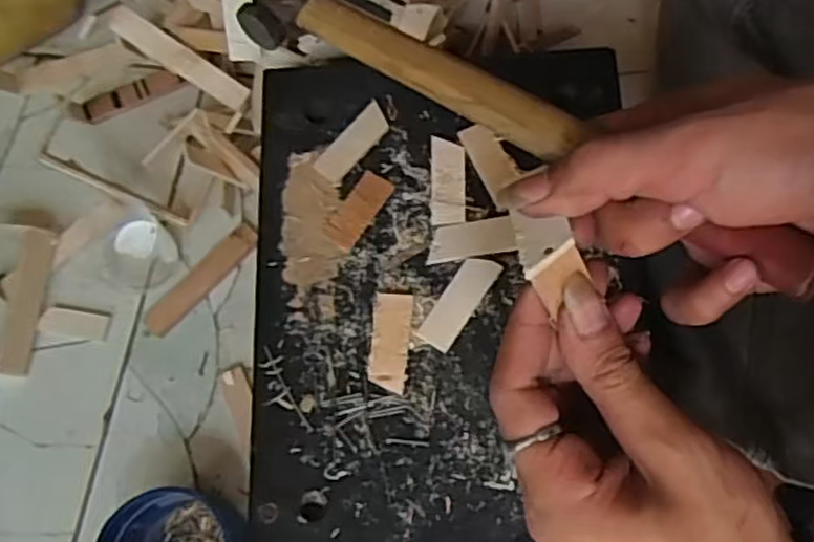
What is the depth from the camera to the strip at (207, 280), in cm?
52.7
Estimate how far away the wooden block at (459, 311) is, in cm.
38.5
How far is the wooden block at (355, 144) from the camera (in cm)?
41.1
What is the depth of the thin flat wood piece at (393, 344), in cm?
37.8
